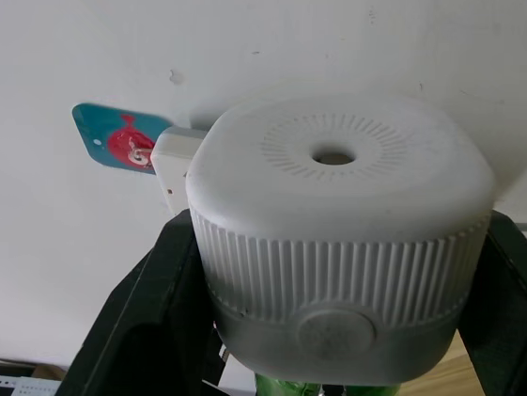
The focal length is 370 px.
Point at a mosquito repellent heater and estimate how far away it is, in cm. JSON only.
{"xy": [336, 228], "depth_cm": 5.8}
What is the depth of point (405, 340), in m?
0.068
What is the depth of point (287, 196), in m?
0.061
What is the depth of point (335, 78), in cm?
23.9
